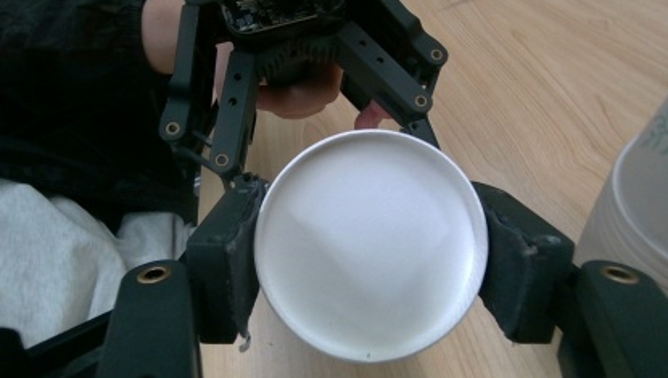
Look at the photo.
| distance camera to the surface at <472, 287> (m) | 0.076 |
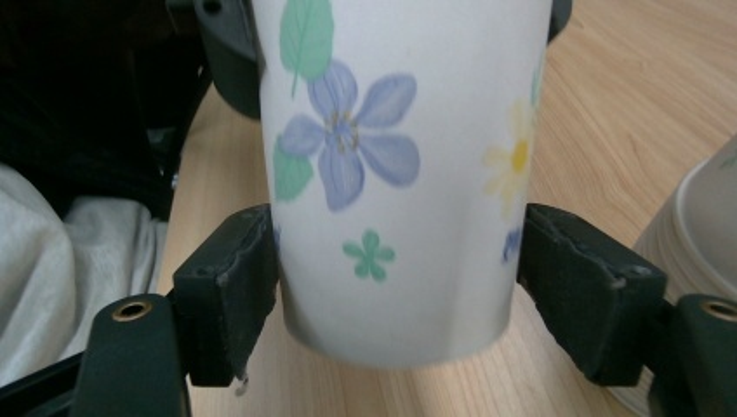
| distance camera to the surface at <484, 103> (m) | 0.062 |
